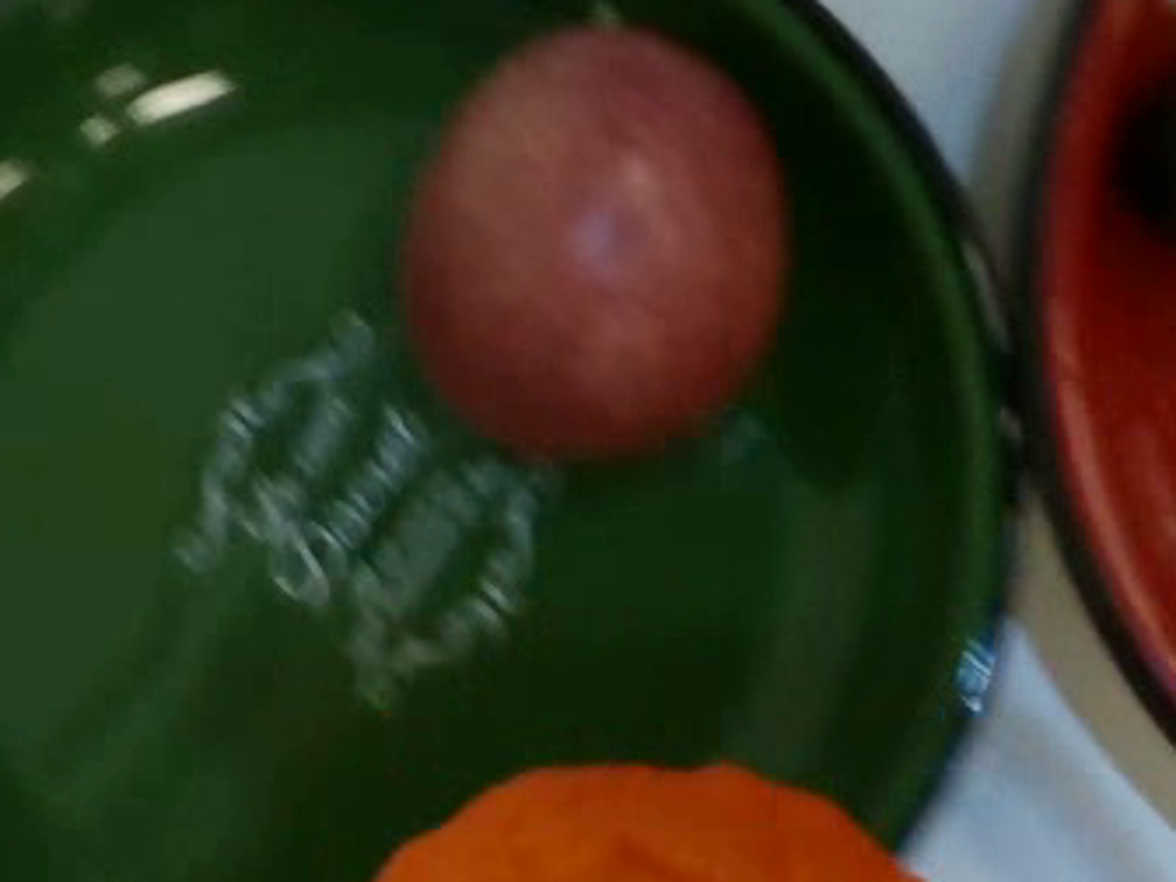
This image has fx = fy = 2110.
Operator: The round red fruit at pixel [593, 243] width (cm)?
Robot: 5.9 cm
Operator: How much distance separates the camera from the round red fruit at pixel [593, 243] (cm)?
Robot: 31.4 cm
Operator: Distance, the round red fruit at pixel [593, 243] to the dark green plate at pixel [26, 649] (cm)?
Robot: 13.7 cm
